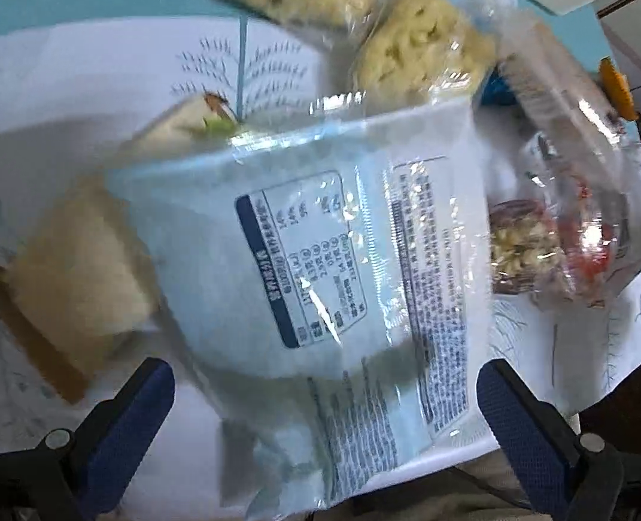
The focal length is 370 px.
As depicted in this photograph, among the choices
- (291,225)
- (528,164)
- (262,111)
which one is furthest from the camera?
(528,164)

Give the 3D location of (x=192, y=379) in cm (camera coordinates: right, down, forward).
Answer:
(-5.1, 4.7, 13.4)

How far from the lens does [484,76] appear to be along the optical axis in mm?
149

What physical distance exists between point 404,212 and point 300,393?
0.062 metres

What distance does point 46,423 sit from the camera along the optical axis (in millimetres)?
112

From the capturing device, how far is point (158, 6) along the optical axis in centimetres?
13.7

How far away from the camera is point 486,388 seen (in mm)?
102

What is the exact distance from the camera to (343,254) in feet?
0.328

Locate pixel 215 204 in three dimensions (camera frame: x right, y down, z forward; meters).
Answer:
(-0.026, -0.014, 0.088)

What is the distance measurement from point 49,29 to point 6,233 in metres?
0.104

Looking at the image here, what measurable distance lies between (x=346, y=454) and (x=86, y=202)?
5.00 inches

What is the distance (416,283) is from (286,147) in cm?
5.8

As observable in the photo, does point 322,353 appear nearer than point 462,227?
Yes

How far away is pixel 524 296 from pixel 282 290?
16.1 cm

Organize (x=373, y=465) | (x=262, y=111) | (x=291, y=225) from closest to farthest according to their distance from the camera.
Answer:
1. (x=291, y=225)
2. (x=373, y=465)
3. (x=262, y=111)

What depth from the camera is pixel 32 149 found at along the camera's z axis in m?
0.118

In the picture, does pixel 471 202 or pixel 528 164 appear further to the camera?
pixel 528 164

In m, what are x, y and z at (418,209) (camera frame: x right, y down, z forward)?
(0.031, -0.016, 0.112)

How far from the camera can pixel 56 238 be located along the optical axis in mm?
108

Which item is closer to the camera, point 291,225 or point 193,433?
point 291,225

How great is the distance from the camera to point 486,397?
103 mm

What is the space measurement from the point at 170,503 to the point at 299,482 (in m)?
0.066

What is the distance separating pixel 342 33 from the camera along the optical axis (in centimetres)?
14.7
